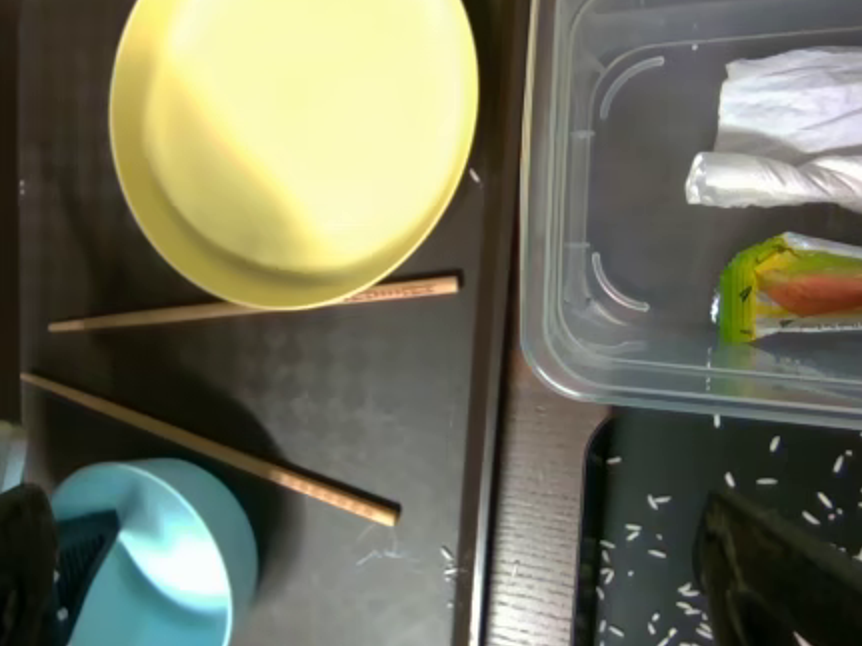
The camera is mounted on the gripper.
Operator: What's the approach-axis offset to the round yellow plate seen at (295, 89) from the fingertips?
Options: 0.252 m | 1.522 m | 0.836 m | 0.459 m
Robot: 0.252 m
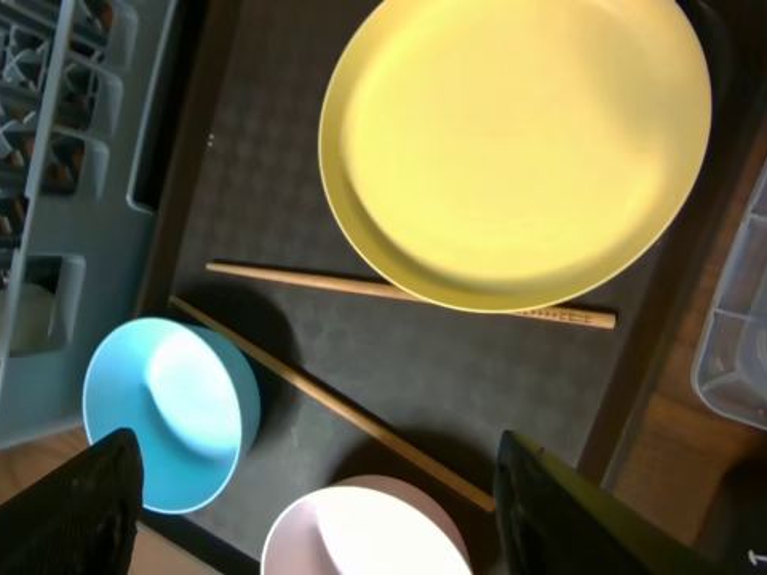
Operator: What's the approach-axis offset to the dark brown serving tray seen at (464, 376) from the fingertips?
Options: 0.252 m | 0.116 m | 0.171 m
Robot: 0.171 m
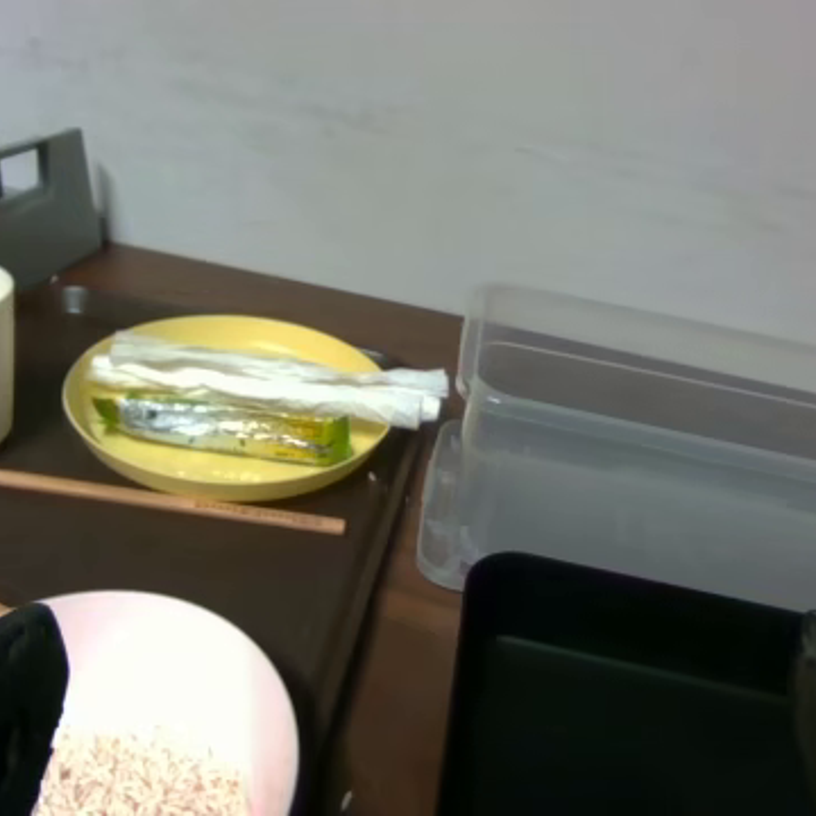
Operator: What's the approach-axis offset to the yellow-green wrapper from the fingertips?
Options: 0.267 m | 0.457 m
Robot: 0.267 m
